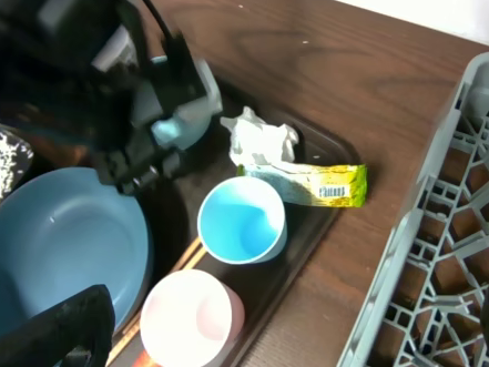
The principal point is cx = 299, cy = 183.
In centimeters, what are the coordinates of the tissue in a camera-aligned frame (x right, y forward, z up) whose origin is the gripper's fingertip point?
[-3.8, 30.0, 8.0]

